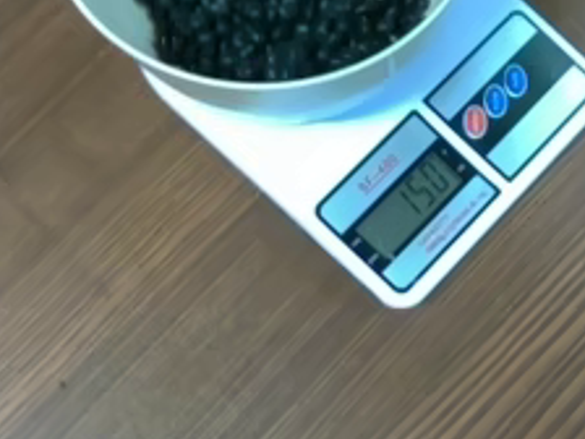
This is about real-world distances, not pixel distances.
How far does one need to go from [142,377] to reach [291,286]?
0.077m

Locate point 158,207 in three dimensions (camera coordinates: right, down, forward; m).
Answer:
(-0.061, -0.005, 0.411)

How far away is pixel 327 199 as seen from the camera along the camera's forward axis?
381 mm

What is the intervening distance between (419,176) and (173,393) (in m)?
0.146

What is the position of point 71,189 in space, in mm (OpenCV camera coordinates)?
(-100, -13, 418)

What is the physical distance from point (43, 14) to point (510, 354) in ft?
0.921

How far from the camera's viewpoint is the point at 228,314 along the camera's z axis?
393mm

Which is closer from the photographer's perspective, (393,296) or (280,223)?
(393,296)

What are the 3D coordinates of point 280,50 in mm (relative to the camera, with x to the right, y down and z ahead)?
(-3, -71, 370)

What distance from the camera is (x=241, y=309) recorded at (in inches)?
15.46

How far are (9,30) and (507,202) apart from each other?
0.257 metres

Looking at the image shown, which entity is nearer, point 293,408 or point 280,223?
point 293,408

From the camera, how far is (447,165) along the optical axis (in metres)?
0.383

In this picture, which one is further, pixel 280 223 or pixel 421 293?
pixel 280 223

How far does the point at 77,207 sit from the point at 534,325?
0.219 meters

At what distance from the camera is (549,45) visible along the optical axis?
0.395m

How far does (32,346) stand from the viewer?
15.65 inches

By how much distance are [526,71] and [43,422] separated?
269 millimetres

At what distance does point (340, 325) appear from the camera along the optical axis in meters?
0.386

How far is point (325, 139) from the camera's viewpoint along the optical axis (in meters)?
0.388

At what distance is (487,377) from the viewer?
372mm
